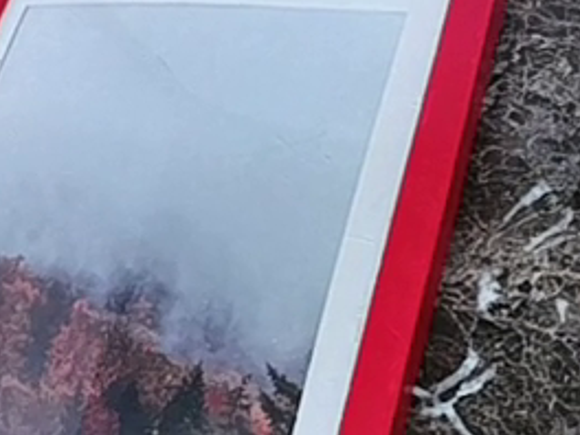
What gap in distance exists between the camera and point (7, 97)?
0.461m

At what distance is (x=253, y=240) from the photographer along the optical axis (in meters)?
0.337

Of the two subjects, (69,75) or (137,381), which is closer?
(137,381)

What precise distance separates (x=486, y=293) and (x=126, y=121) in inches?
8.53

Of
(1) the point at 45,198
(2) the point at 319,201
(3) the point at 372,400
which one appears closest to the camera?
(3) the point at 372,400

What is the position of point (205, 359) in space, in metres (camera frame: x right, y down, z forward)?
(-0.038, 0.062, 0.331)

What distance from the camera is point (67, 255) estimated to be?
392 millimetres

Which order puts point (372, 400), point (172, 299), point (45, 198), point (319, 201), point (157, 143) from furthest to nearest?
1. point (45, 198)
2. point (157, 143)
3. point (172, 299)
4. point (319, 201)
5. point (372, 400)

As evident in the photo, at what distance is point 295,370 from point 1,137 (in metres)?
0.259

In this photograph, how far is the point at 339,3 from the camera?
1.173 feet

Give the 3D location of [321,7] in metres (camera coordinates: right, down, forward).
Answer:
(0.014, -0.103, 0.362)

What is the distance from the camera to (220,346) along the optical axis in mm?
329

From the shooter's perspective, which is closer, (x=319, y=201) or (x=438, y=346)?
(x=438, y=346)

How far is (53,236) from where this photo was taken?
40.1 centimetres

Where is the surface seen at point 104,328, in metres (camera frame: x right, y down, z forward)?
(-0.093, 0.054, 0.365)

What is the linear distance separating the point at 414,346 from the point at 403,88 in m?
0.112

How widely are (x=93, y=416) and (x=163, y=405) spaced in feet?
0.143

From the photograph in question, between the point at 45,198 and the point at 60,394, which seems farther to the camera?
the point at 45,198

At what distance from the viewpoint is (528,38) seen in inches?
12.43

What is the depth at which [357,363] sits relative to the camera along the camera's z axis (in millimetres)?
295

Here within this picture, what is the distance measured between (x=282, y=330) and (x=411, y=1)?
161mm

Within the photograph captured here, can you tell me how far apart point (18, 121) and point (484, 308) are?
0.308 meters

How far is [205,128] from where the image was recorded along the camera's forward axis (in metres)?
0.372
